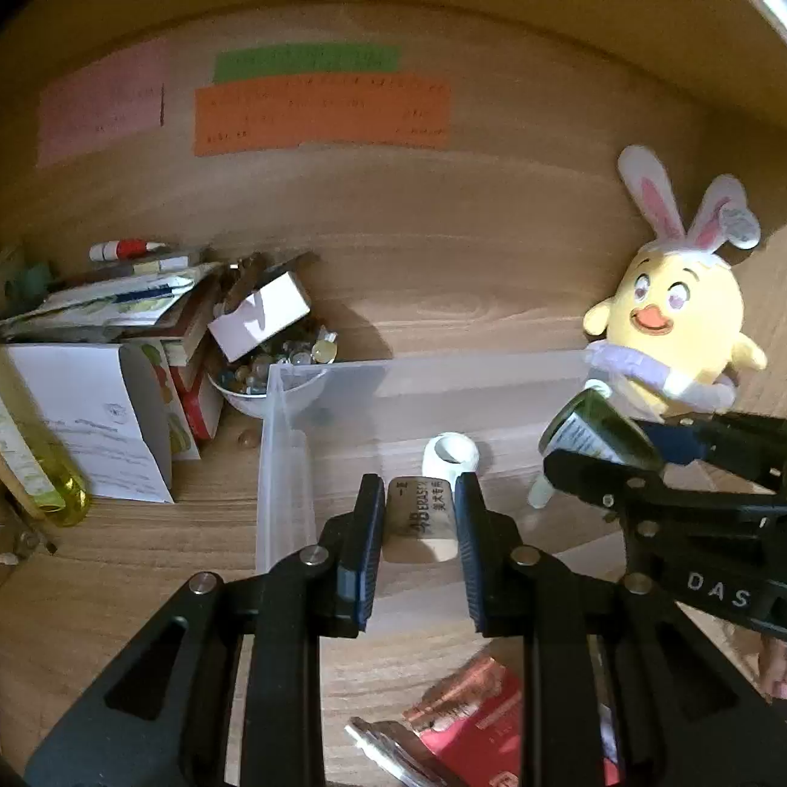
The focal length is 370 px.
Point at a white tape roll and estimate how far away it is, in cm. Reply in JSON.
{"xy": [453, 452], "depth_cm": 25.6}
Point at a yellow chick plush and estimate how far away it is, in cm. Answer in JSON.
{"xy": [675, 310], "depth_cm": 27.4}
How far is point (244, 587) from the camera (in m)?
0.069
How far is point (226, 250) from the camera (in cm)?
27.0
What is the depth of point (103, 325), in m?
0.155
